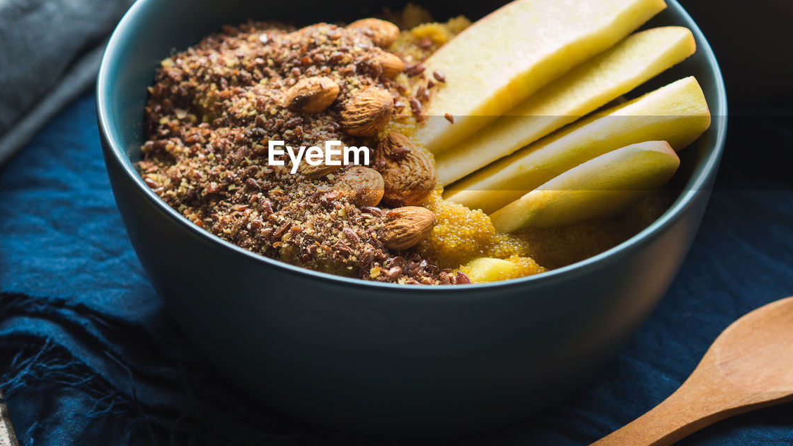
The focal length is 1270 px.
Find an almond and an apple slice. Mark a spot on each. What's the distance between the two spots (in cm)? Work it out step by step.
Almond: at (404, 171), depth ≈ 30.1 cm
Apple slice: at (588, 142), depth ≈ 30.6 cm
Gap in the image plane ≈ 4.5 cm
Depth gap = 30.6 - 30.1 = 0.5 cm
Straight-line distance = √(gap in the image plane² + depth gap²) = √(4.5² + 0.5²) = 4.5 cm
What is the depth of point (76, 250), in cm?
35.3
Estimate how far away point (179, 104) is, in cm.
32.8
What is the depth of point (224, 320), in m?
0.285
